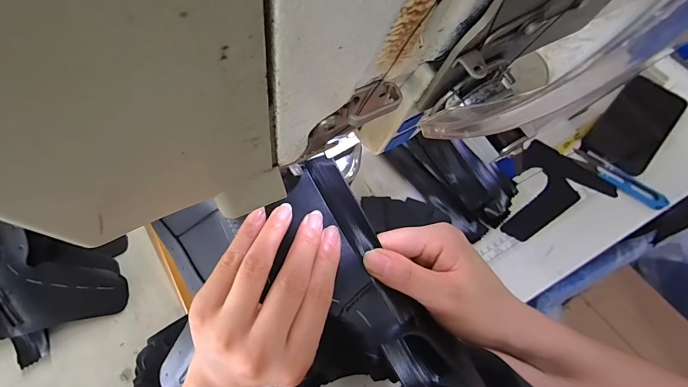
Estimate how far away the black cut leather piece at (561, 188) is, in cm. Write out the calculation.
Edges: (525, 148), (616, 197)
Physical size ≈ 13.0 cm
Size in pixels = √((616 - 525)² + (197 - 148)²) = 103 px
Focal length ≈ 360 px
Distance = focal length · physical size / size in pixels = 360 · 13.0 / 103 = 45.4 cm
